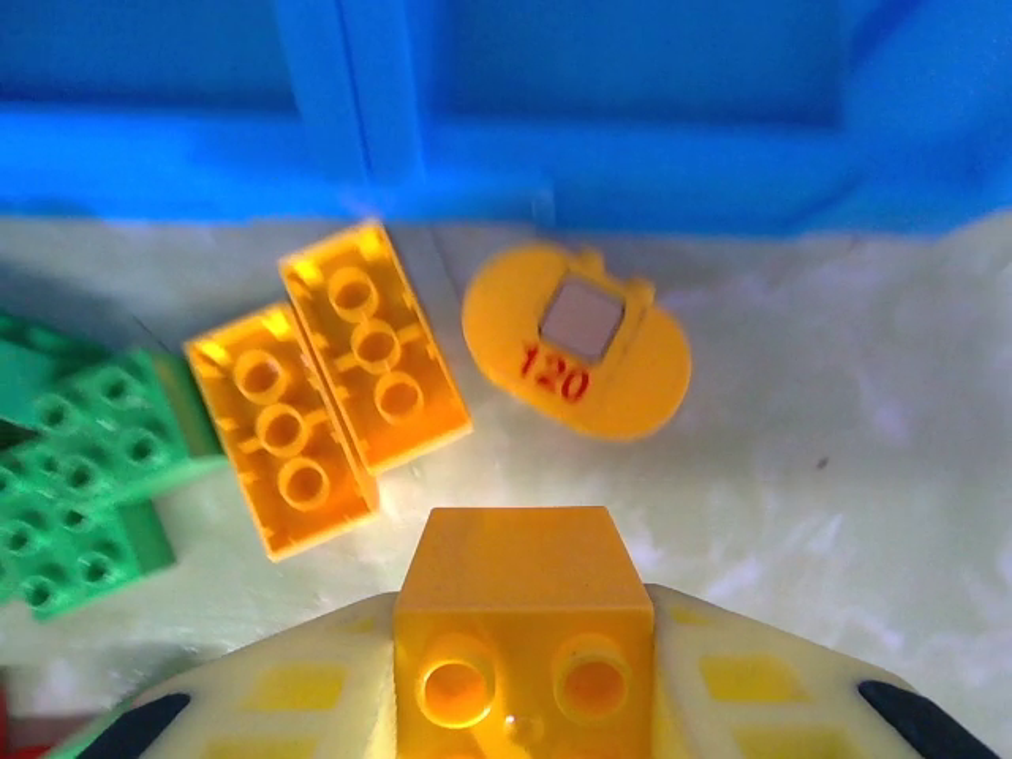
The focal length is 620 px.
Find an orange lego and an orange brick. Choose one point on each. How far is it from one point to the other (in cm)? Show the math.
Orange lego: pixel (307, 489), depth: about 17.0 cm
Orange brick: pixel (525, 609), depth: about 7.5 cm
Difference in the image plane: about 5.8 cm
Depth difference = 17.0 - 7.5 = 9.5 cm
Distance = sqrt(difference in the image plane^2 + depth difference^2) = sqrt(5.8^2 + 9.5^2) = 11.1 cm
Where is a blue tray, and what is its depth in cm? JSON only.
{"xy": [739, 117], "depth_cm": 19.6}
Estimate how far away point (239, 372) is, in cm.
17.0
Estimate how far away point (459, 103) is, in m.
0.19
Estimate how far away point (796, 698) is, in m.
0.06
